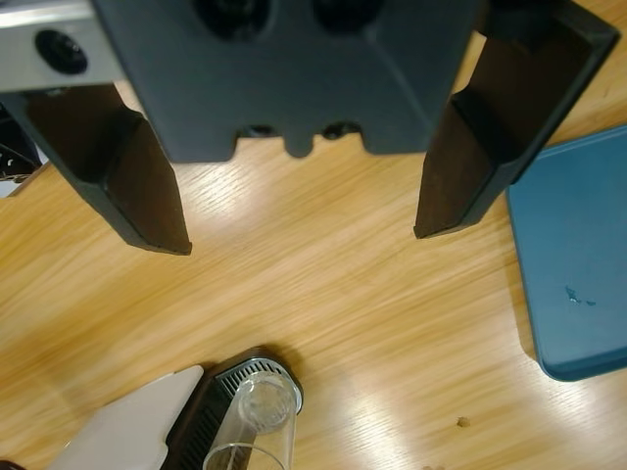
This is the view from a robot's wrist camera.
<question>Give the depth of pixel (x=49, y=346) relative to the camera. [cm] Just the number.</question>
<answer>36.0</answer>
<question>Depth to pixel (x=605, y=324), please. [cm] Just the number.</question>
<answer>28.1</answer>
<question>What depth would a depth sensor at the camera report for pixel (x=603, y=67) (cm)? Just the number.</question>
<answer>23.5</answer>
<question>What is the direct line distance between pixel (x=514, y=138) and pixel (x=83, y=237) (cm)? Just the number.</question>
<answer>39.3</answer>
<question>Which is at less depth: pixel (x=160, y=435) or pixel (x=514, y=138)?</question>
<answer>pixel (x=514, y=138)</answer>
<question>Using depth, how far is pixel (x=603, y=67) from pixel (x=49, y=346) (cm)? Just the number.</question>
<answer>65.8</answer>
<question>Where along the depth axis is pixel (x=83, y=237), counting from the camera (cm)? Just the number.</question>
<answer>32.2</answer>
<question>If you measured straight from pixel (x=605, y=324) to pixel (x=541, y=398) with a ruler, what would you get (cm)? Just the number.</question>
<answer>10.3</answer>
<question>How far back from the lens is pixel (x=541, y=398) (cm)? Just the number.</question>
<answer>30.7</answer>
